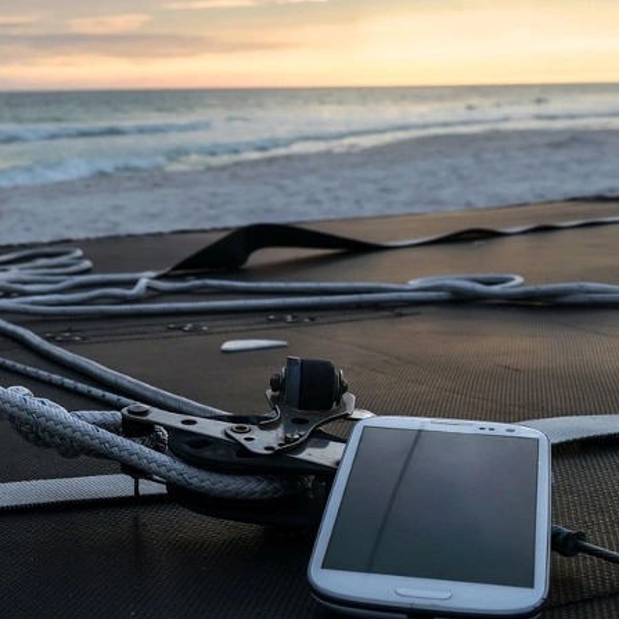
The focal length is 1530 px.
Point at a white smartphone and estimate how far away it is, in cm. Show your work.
Pixel: (438, 522)
Endpoints: (316, 544), (549, 503)
Span in pixels = √((549 − 316)² + (544 − 503)²) = 237 px
Actual span ≈ 7.6 cm
Distance from the camera = focal length × actual span / span in pixels = 1530 × 7.6 / 237 = 49.1 cm
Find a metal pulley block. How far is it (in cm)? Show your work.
Pixel: (265, 432)
Endpoints: (126, 427), (370, 413)
Span in pixels = √((370 − 126)² + (427 − 413)²) = 244 px
Actual span ≈ 8.9 cm
Distance from the camera = focal length × actual span / span in pixels = 1530 × 8.9 / 244 = 55.8 cm
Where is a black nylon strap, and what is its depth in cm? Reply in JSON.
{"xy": [321, 240], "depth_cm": 132.2}
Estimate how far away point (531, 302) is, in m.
0.993
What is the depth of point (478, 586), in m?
0.473
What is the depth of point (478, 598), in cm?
46.9
